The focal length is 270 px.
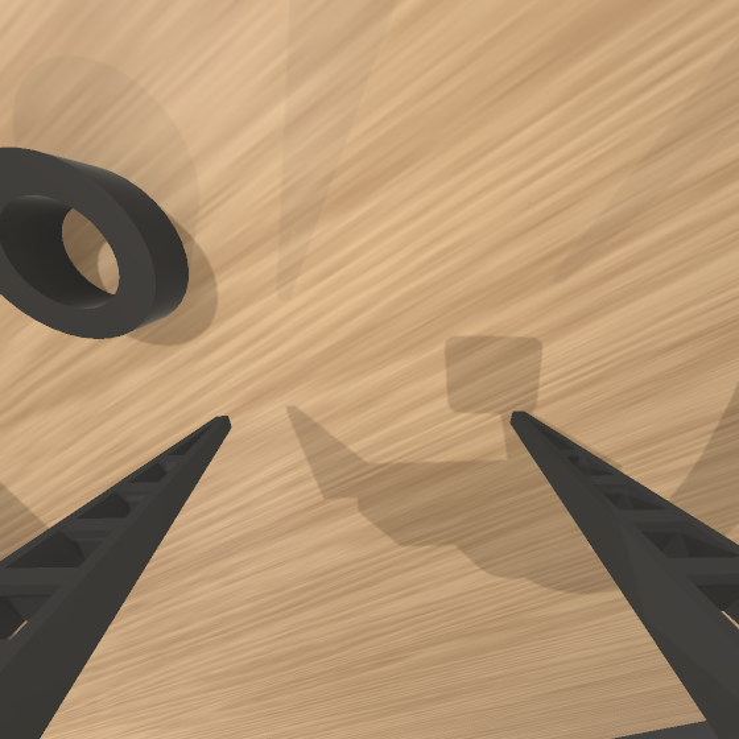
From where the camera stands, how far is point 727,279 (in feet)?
0.370

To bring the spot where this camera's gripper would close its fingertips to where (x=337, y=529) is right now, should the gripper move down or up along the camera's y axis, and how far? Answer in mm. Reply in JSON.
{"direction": "down", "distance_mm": 87}

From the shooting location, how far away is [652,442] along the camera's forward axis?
6.01 inches

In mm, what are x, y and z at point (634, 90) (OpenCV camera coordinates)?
(83, -88, 85)

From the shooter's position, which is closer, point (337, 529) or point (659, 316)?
point (659, 316)

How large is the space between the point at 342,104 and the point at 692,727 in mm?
882

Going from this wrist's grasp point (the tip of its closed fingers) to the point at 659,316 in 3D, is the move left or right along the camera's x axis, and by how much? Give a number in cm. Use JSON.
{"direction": "right", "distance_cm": 12.7}

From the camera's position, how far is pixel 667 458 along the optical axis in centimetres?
15.9

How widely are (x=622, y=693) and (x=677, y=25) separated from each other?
0.624m

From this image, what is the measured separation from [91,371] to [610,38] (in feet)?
0.729

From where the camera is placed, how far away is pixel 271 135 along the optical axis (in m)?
0.087

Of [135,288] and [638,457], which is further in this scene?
[638,457]

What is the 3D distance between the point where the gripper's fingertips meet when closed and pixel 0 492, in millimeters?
219

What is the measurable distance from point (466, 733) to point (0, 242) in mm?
703

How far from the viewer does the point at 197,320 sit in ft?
0.368

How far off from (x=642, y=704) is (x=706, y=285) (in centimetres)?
59.9

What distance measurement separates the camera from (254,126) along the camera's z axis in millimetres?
85

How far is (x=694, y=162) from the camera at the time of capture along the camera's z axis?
9.4 cm

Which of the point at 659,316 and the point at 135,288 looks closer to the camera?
the point at 135,288

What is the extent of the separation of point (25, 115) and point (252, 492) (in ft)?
0.564

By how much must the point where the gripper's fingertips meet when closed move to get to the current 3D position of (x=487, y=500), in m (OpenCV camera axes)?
(0.074, 0.064, 0.072)

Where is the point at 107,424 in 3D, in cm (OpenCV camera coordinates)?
(-12.9, 2.7, 13.3)

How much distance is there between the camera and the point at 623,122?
3.48 inches

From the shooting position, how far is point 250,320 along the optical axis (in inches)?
4.44

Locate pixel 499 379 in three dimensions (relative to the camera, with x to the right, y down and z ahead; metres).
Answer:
(0.063, 0.005, 0.130)

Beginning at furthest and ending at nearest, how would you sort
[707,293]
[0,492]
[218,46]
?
[0,492] > [707,293] > [218,46]

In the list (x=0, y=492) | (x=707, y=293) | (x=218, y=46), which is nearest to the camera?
(x=218, y=46)
